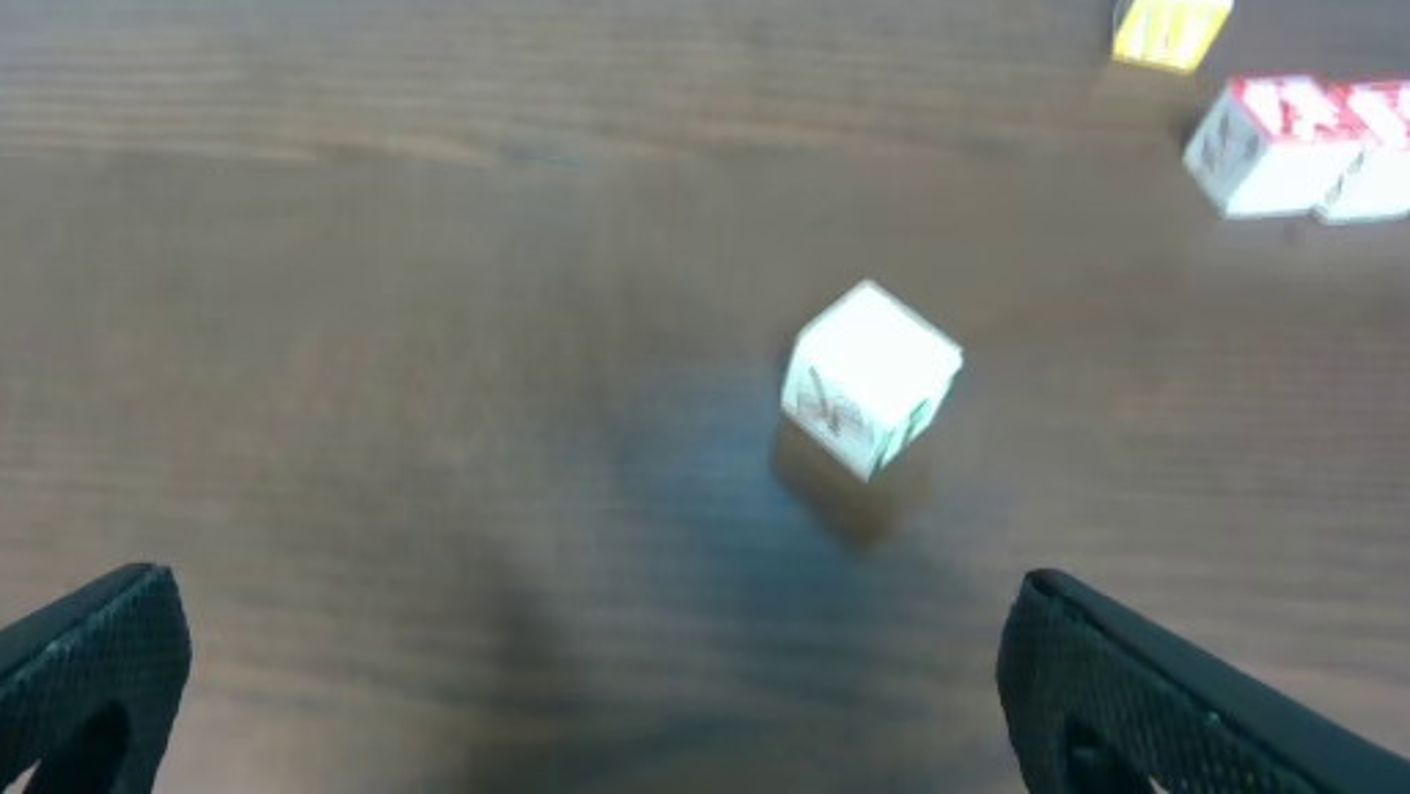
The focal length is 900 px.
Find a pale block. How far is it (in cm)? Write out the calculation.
Location: (1273, 149)
Edge pixels: (1220, 212), (1320, 85)
Apparent size = √((1320 - 1220)² + (212 - 85)²) = 162 px
True size ≈ 4.9 cm
Depth = focal length × true size / apparent size = 900 × 4.9 / 162 = 27.2 cm
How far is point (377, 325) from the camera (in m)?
0.265
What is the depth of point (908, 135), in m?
0.314
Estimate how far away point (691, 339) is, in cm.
26.0
